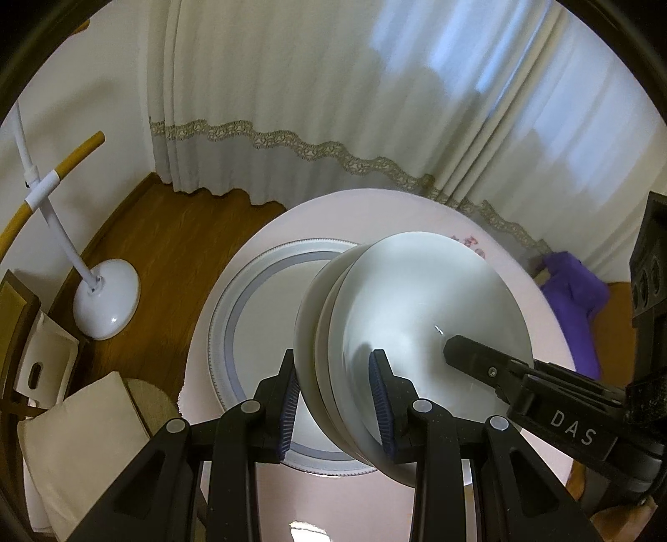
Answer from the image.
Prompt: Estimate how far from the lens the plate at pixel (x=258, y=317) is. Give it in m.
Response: 0.285 metres

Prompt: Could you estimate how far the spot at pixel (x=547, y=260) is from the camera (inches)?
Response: 41.0 inches

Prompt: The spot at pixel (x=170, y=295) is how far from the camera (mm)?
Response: 1031 millimetres

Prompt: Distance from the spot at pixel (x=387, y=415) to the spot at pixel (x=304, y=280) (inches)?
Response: 10.1 inches

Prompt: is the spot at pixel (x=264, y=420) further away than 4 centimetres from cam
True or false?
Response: true

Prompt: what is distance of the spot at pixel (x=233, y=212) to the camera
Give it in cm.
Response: 133.8 centimetres

